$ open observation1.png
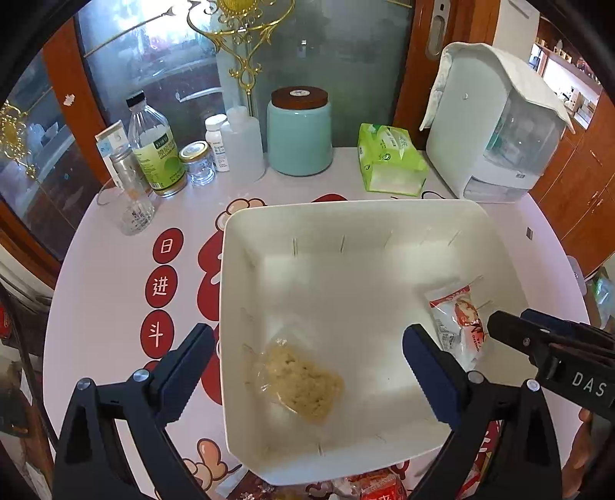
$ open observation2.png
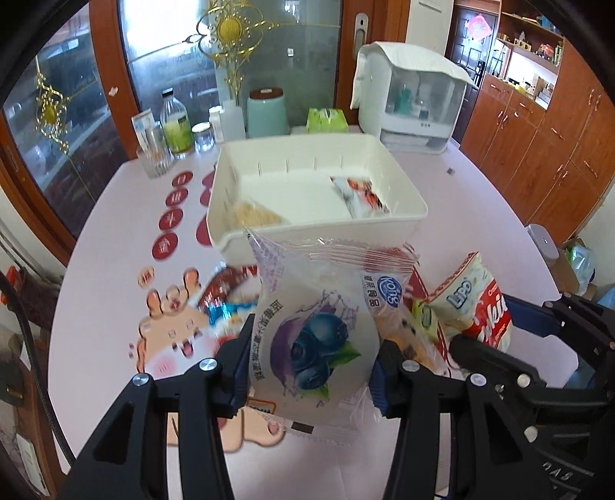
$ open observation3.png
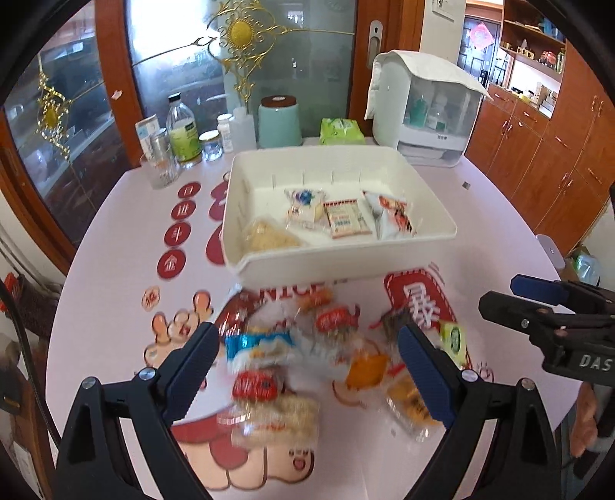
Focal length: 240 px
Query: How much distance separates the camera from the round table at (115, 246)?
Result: 36.5 cm
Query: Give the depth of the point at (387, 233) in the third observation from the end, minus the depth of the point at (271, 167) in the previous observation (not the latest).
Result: -18.2 cm
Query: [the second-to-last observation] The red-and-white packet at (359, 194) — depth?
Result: 37.3 cm
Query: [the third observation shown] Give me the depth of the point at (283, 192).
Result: 44.4 cm
